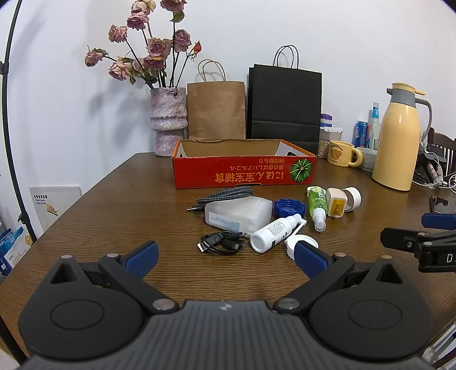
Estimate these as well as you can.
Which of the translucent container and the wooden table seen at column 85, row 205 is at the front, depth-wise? the translucent container
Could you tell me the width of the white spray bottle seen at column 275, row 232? approximately 3 cm
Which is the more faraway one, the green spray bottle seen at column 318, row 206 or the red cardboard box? the red cardboard box
